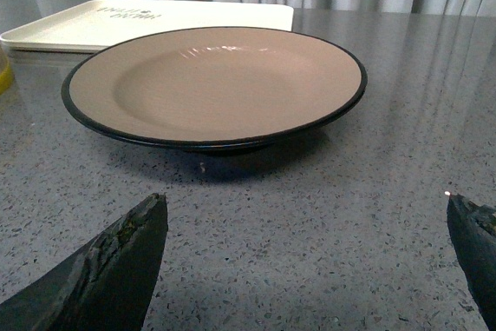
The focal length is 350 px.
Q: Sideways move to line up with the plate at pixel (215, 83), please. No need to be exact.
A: For the plate: 61 mm to the left.
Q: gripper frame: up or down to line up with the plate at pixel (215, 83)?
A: Move the gripper down.
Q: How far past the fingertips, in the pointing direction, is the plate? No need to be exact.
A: Looks like 219 mm.
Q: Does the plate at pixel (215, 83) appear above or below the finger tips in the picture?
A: In the picture, the plate at pixel (215, 83) is above the finger tips.
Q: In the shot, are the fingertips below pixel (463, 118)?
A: Yes.
